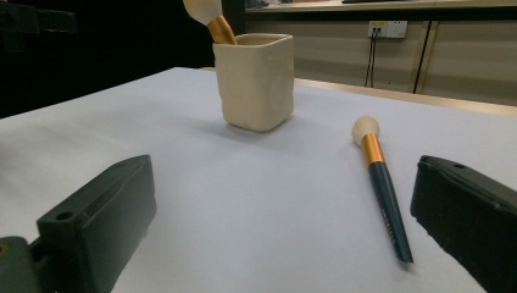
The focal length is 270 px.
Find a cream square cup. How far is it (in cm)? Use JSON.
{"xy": [255, 81], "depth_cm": 30.2}
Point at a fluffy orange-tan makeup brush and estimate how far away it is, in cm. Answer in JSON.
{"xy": [209, 16], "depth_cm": 30.0}
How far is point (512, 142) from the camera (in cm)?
28.3
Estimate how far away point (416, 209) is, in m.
0.08
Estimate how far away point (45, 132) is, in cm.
39.5
